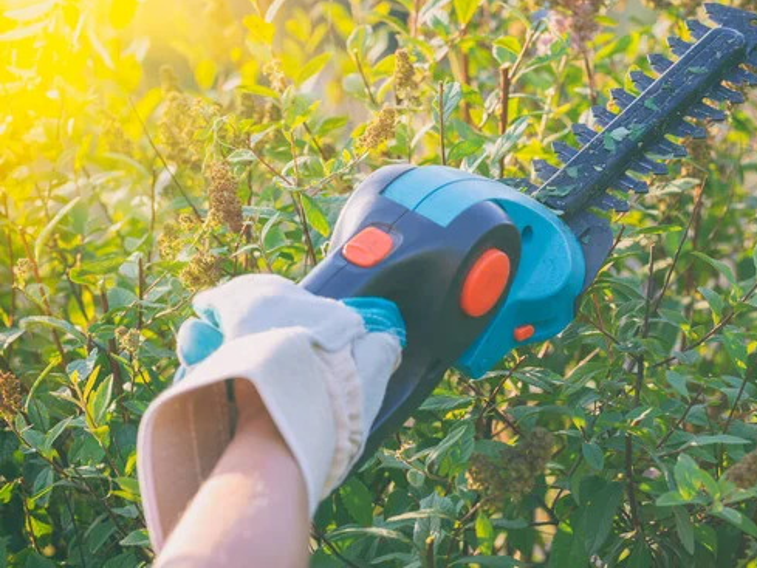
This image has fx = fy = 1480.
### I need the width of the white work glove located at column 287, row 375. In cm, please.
11.6

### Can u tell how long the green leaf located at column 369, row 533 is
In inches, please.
2.0

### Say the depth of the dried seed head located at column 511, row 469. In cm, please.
88.7

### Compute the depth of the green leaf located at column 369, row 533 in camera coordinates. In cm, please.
93.5

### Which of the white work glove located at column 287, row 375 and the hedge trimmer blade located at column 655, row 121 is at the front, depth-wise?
white work glove

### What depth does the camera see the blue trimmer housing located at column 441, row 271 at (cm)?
83.7

